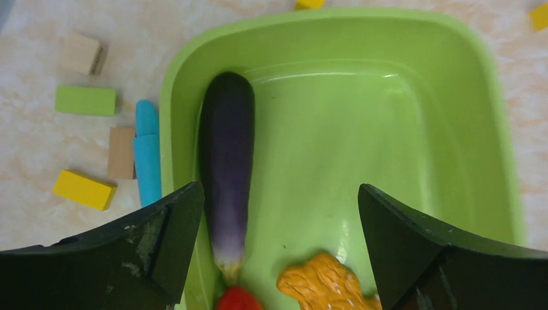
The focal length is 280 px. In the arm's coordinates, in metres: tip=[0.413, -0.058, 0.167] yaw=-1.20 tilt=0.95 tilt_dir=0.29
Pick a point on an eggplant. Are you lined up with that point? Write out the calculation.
Eggplant: at (227, 168)
Where the gripper would land, going straight down: (263, 184)
Offset right in the picture: about -0.035 m
Offset up in the picture: about 0.015 m
Picture right, in the arm's axes = (cos(yaw), sin(yaw)) = (cos(-1.20), sin(-1.20)) = (0.362, -0.932)
Picture up, in the arm's axes = (-sin(yaw), cos(yaw)) = (0.932, 0.362)
Move = offset right * picture right + offset up * picture up = -0.035 * (0.362, -0.932) + 0.015 * (0.932, 0.362) = (0.001, 0.038) m
Goal = tip + move = (0.413, -0.058) + (0.001, 0.038) = (0.414, -0.020) m
Length of the move = sqrt(0.001^2 + 0.038^2) = 0.038 m
Lined up (within 0.02 m)? 0.038 >= 0.02, so no
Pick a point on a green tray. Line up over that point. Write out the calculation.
Green tray: at (400, 130)
Where the gripper would land, going straight down: (263, 184)
Offset right in the picture: about 0.147 m
Offset up in the picture: about 0.059 m
Picture right, in the arm's axes = (cos(yaw), sin(yaw)) = (cos(-1.20), sin(-1.20)) = (0.362, -0.932)
Picture up, in the arm's axes = (-sin(yaw), cos(yaw)) = (0.932, 0.362)
Move = offset right * picture right + offset up * picture up = 0.147 * (0.362, -0.932) + 0.059 * (0.932, 0.362) = (0.108, -0.116) m
Goal = tip + move = (0.413, -0.058) + (0.108, -0.116) = (0.521, -0.174) m
Length of the move = sqrt(0.108^2 + (-0.116)^2) = 0.158 m
Lined up before the move (within 0.02 m)? 0.158 >= 0.02, so no
